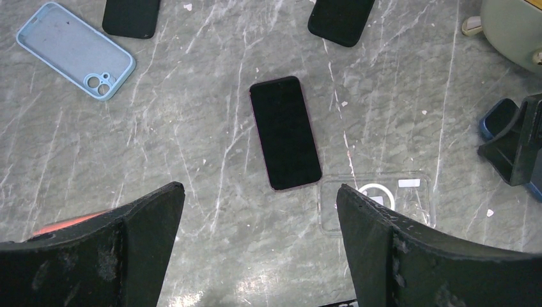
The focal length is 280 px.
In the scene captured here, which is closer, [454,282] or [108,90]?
[454,282]

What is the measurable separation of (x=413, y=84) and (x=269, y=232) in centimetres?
28.7

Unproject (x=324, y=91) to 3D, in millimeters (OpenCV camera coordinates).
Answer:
(75, -89, 382)

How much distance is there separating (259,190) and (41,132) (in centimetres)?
30.4

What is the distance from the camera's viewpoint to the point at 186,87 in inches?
14.89

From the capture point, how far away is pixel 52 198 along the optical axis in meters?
0.359

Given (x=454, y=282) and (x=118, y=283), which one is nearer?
(x=454, y=282)

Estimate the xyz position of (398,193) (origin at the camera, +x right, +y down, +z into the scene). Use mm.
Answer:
(172, 51, 368)

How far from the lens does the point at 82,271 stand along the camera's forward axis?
0.228 feet

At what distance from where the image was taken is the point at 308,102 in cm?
37.9

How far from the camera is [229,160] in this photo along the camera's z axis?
0.369m

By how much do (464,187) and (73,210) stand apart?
523 millimetres

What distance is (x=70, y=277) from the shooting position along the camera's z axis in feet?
0.215

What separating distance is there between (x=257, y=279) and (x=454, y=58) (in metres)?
0.410

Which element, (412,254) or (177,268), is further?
(177,268)

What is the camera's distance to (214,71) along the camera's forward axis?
38.1cm

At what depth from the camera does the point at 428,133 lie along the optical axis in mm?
378

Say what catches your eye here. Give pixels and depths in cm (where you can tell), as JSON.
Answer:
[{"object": "pink-edged phone", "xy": [285, 133], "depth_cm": 36.7}, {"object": "table", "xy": [192, 160], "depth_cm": 36.8}, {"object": "light-blue case", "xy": [75, 50], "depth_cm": 37.9}, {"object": "clear case", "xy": [377, 198]}]
